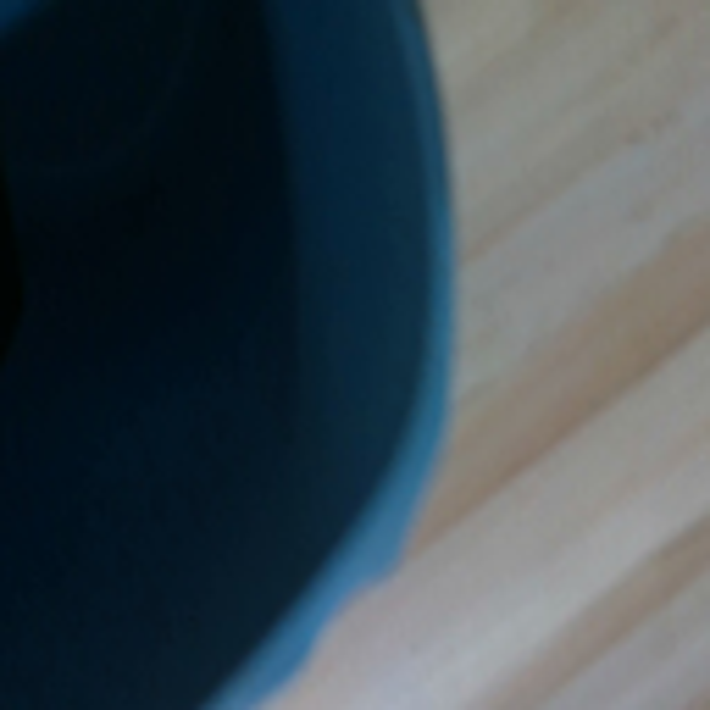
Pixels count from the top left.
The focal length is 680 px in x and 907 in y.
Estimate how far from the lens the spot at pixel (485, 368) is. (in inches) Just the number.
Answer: 7.9
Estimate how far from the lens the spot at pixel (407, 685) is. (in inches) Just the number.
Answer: 9.7
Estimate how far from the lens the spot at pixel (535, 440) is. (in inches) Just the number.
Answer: 8.5
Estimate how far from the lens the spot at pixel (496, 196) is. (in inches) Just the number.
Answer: 7.0
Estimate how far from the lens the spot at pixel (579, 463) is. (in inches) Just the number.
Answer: 8.9
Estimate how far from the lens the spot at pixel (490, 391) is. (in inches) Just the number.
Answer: 8.0
